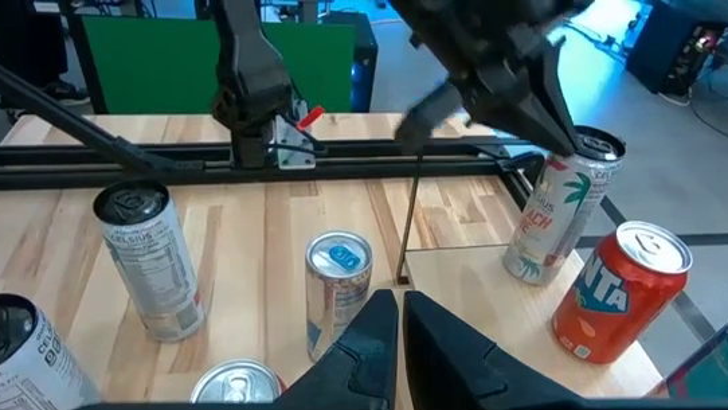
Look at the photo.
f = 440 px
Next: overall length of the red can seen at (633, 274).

That's around 12.6 cm.

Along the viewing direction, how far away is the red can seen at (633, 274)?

Close to 31.5 cm.

